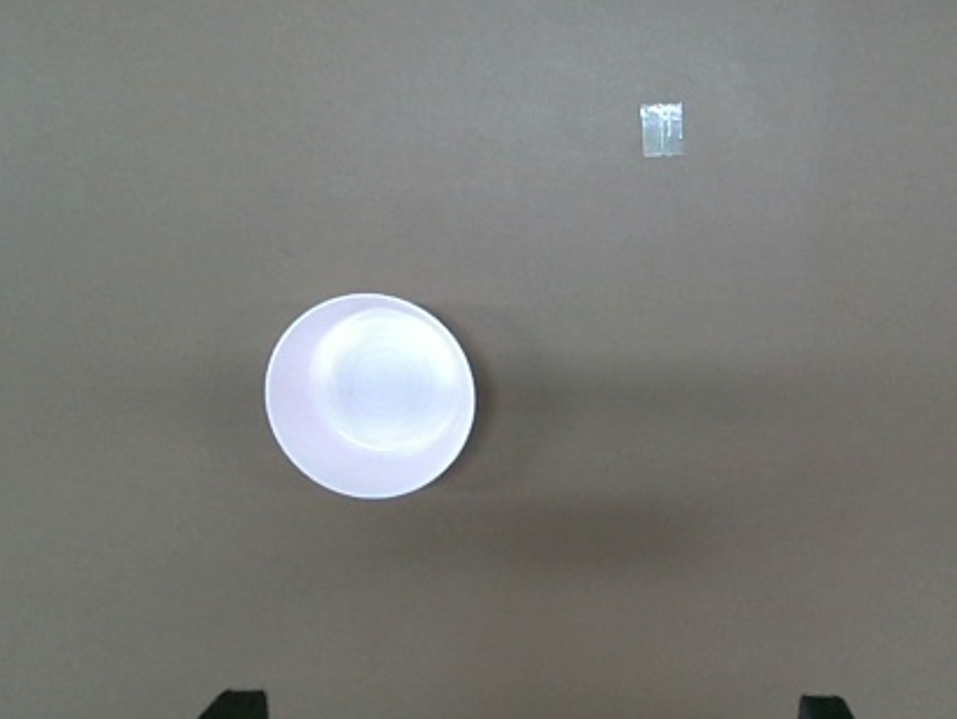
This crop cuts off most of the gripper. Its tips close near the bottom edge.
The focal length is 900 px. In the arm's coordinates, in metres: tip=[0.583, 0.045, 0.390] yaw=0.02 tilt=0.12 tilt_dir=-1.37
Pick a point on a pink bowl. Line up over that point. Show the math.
Pink bowl: at (373, 398)
Where the gripper would land: (563, 342)
Error right in the picture ~ -0.120 m
Error up in the picture ~ -0.032 m
Picture right, in the arm's axes = (cos(yaw), sin(yaw)) = (cos(0.02), sin(0.02)) = (1.000, 0.020)
Picture up, in the arm's axes = (-sin(yaw), cos(yaw)) = (-0.020, 1.000)
Move = error right * picture right + error up * picture up = -0.120 * (1.000, 0.020) + (-0.032) * (-0.020, 1.000) = (-0.119, -0.034) m
New position = tip + move = (0.583, 0.045) + (-0.119, -0.034) = (0.464, 0.011) m
Distance to move = sqrt((-0.119)**2 + (-0.034)**2) = 0.124 m
Already lined up (within 0.02 m)? 0.124 >= 0.02, so no
